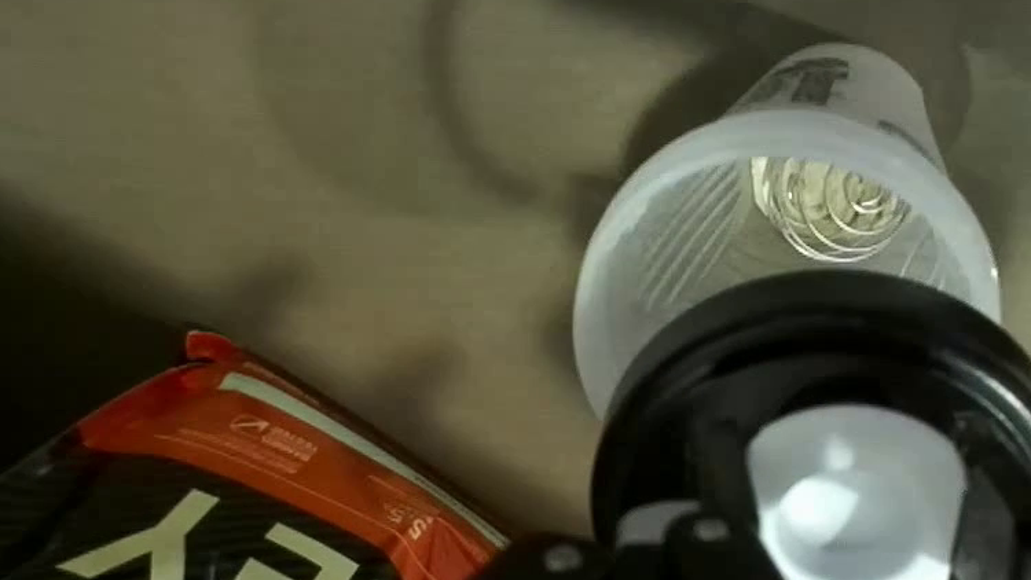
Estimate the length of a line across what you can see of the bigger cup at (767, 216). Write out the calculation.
Actual span: about 7.6 cm
Edge pixels: (584, 261), (944, 173)
Span in the image = sqrt((944 - 584)^2 + (261 - 173)^2) = 371 px
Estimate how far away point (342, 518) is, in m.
0.402
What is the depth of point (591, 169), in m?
0.401
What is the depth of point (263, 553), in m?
0.370
